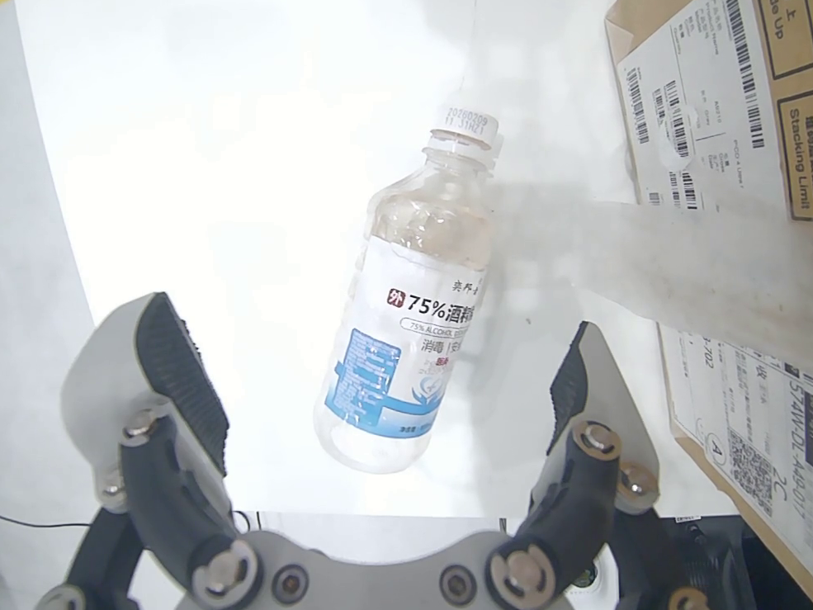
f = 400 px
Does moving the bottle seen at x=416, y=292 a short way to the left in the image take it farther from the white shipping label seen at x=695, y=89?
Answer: yes
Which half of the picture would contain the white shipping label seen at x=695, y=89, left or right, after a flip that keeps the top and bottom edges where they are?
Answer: left
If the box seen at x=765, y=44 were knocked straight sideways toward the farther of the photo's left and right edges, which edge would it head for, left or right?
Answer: left
